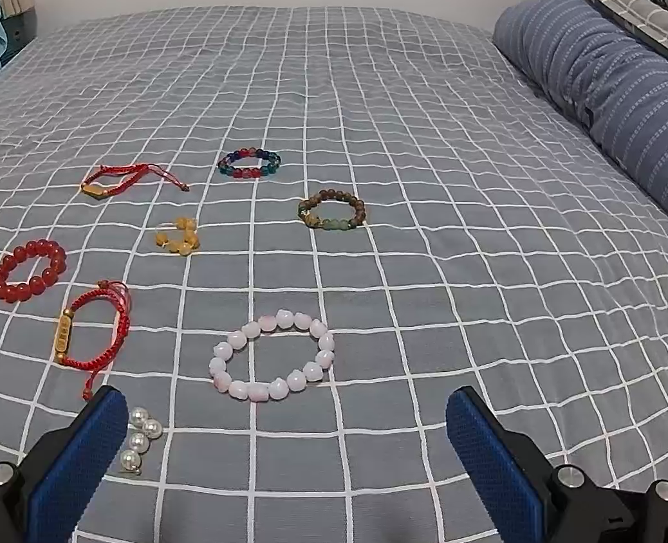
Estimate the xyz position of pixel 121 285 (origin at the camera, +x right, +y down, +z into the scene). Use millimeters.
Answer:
(-161, 10, 270)

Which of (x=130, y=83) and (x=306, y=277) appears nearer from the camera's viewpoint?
(x=306, y=277)

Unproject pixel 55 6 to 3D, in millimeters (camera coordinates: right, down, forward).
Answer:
(-893, -908, 851)

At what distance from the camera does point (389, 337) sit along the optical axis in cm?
26.6

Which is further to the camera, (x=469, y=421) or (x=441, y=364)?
(x=441, y=364)

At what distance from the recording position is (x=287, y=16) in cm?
94.2

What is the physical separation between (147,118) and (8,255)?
317mm

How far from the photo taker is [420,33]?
3.042 ft

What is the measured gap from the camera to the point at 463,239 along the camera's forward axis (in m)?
0.350

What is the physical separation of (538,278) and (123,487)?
0.356 m

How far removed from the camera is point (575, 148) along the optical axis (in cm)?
59.8

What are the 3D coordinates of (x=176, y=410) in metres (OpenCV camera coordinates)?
(-0.092, 0.082, 0.211)

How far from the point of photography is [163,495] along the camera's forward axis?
170 millimetres

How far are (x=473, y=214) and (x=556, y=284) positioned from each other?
110 mm

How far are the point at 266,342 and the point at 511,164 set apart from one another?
426 mm

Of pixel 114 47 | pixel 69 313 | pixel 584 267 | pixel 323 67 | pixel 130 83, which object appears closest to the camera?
pixel 69 313

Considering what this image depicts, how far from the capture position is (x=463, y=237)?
1.155 feet

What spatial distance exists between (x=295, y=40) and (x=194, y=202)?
27.59 inches

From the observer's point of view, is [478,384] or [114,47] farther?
[114,47]

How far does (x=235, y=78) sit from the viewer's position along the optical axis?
658 millimetres

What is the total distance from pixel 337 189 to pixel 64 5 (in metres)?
1.282

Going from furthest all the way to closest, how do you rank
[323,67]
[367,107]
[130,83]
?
[323,67], [130,83], [367,107]

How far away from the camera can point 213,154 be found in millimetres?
428
